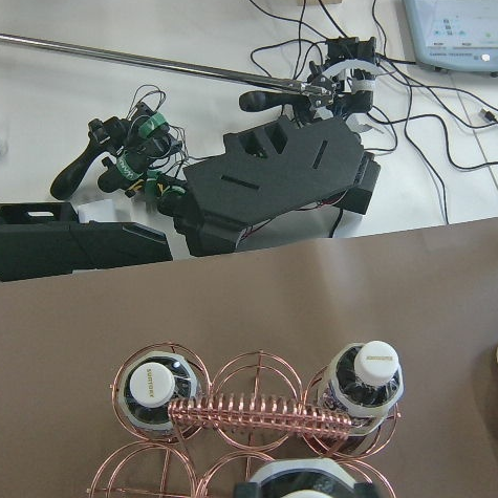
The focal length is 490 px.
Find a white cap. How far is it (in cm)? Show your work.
Pixel: (151, 382)
Edges: (136, 400), (167, 369)
Apparent size = √((167 − 136)² + (400 − 369)²) = 44 px
Actual size ≈ 3.0 cm
Distance from the camera = focal length × actual size ÷ apparent size = 490 × 3.0 ÷ 44 = 33.4 cm
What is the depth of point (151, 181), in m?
0.748
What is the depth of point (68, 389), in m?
0.547
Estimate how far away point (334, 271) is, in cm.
62.6
